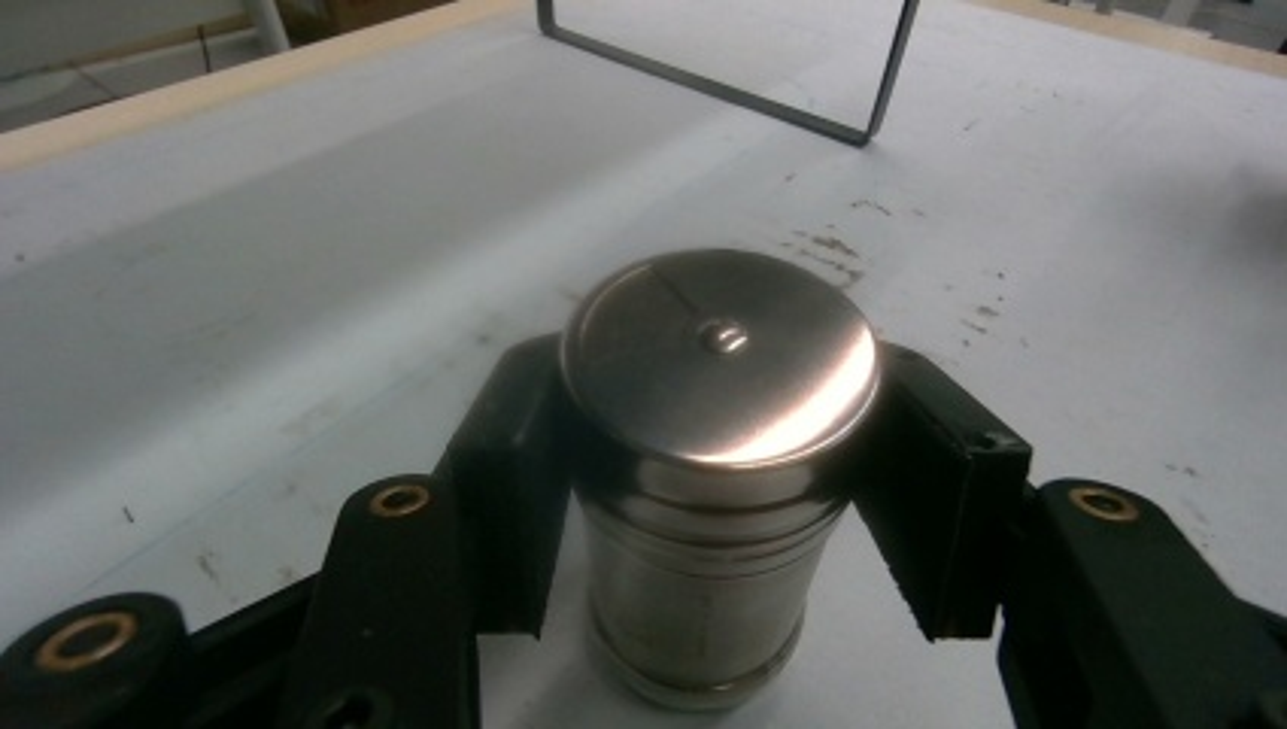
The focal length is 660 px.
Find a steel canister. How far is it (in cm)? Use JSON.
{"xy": [720, 372], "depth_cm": 8.0}
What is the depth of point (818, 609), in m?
0.14
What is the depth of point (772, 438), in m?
0.07
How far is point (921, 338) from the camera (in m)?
0.20
